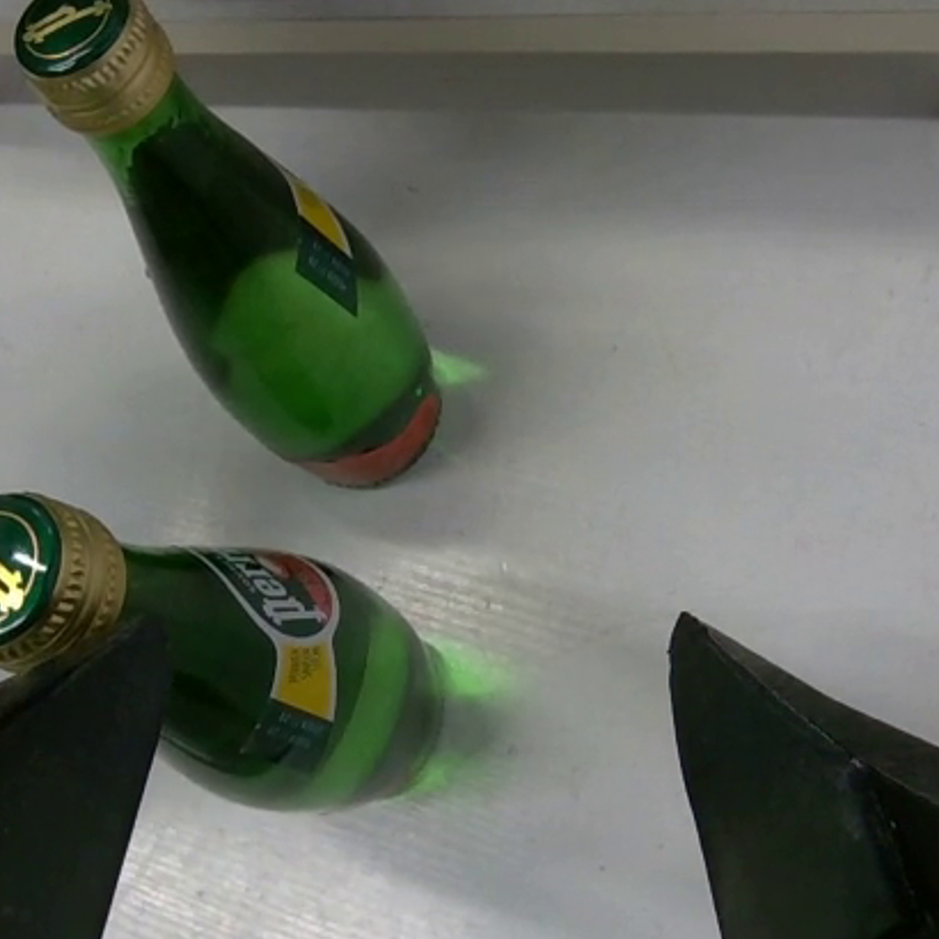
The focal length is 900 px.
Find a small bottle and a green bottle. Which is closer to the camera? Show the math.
Small bottle: pixel (303, 697), depth: about 19.5 cm
Green bottle: pixel (294, 319), depth: about 23.4 cm
Compare the depths: 19.5 < 23.4
Answer: small bottle
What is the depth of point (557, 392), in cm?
32.7
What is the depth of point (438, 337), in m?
0.346
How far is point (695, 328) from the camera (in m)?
0.322
